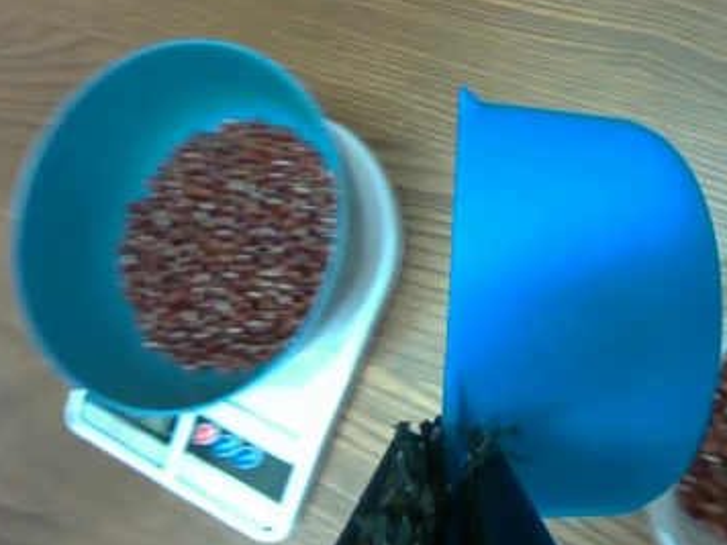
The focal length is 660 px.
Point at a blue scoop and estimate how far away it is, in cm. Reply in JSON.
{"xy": [583, 354], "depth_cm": 10.0}
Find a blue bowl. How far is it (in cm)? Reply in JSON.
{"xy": [188, 84], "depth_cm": 33.0}
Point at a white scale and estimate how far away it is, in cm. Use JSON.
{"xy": [229, 454], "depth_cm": 35.8}
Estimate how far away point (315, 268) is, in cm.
32.6
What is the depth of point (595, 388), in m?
0.101
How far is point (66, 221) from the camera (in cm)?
32.9
